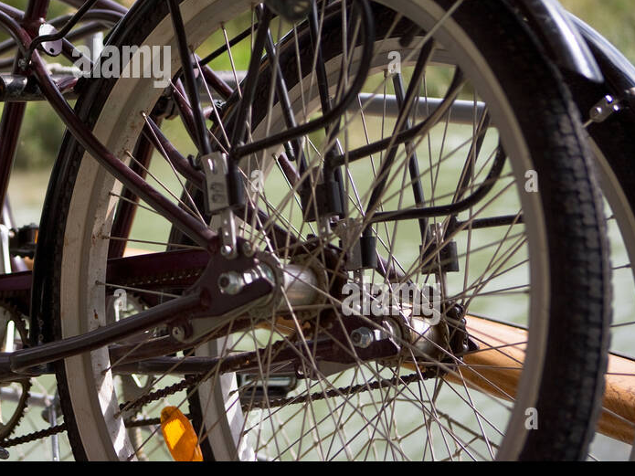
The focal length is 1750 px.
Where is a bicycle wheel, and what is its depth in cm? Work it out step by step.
Location: (350, 233)
Edge pixels: (46, 218), (601, 247)
Apparent size = √((601 − 46)² + (247 − 218)²) = 556 px
Actual size ≈ 57.4 cm
Distance from the camera = focal length × actual size / apparent size = 1750 × 57.4 / 556 = 180.7 cm
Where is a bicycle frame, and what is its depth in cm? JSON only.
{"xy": [1, 166], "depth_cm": 199.3}
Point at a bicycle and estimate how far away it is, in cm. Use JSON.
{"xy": [229, 222], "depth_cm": 174.8}
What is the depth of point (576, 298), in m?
1.51
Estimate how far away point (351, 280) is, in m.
1.76
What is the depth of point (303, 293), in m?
1.75
